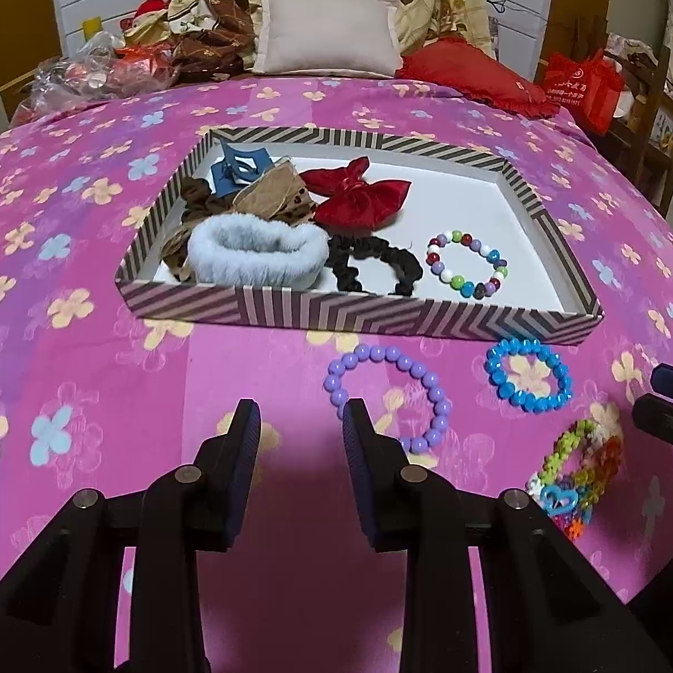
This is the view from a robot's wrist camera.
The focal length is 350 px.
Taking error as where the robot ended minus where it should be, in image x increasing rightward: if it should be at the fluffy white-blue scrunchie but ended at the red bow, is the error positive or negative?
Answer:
Positive
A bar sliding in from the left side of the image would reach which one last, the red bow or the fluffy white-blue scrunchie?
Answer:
The red bow
